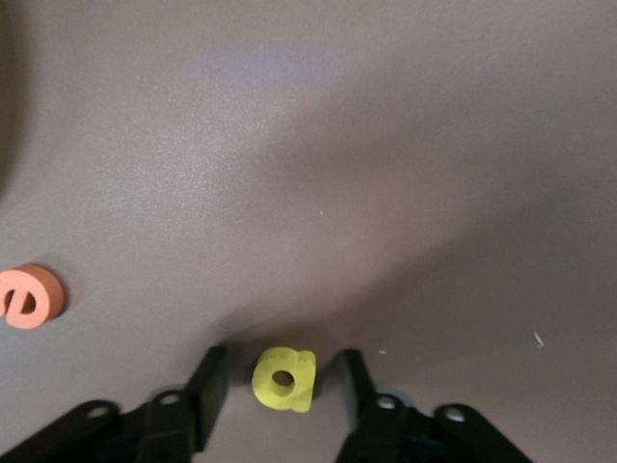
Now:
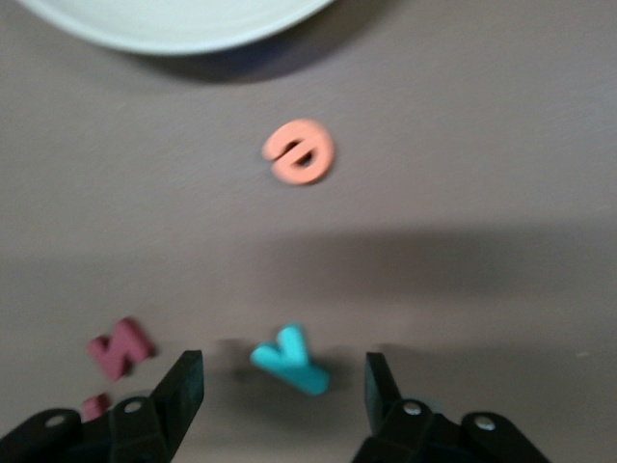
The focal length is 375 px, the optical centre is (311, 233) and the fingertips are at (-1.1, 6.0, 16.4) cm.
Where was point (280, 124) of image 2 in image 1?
out of view
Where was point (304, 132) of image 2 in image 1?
[10, 282]
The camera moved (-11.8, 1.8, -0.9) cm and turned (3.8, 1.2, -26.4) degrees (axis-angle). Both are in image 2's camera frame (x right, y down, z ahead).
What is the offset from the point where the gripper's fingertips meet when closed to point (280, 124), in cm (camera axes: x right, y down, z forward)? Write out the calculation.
Same point in image 1: out of view, so can't triangulate
Depth: about 16.1 cm
Right of the camera = (x - centre x) * depth / focal length = (280 - 311) * 16.1 / 375 = -1.3 cm
Down from the camera = (y - centre y) * depth / focal length = (124 - 233) * 16.1 / 375 = -4.7 cm
Offset = (right, down, depth) - fingertips = (-1.3, -4.7, 16.1) - (-1.1, 6.0, 16.4) = (-0.2, -10.7, -0.3) cm
Between the fingers? no
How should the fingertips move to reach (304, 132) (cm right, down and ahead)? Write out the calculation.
Same point in image 1: (10, 282)
Lens distortion: small
Corrected for the turn = (10, 282) rotated by (-3.8, -1.2, 26.4) degrees = (2, 164)
Disparity in x = 2 - 304 = -302 px
Pixels from centre = 2 - 311 = -309 px
Depth = (focal length * move right - pixels from centre * move ahead) / disparity = (375 * (-11.8) - (-309) * (-0.9)) / (-302) = (-4425 - 278.1) / (-302) = -4703.1 / (-302) = 15.6 cm
Right of the camera = (x - centre x) * depth / focal length = (304 - 311) * 15.6 / 375 = -0.3 cm
Down from the camera = (y - centre y) * depth / focal length = (132 - 233) * 15.6 / 375 = -4.2 cm
Offset = (right, down, depth) - fingertips = (-0.3, -4.2, 15.6) - (-1.1, 6.0, 16.4) = (0.8, -10.2, -0.8) cm
Between the fingers? no
